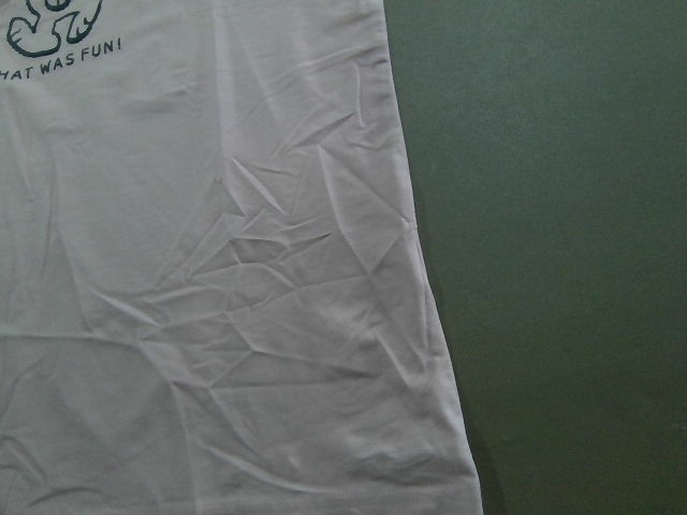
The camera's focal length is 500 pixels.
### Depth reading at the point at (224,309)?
About 28.3 cm.

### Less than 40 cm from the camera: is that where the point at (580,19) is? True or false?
True.

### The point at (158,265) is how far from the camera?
About 30.1 cm.

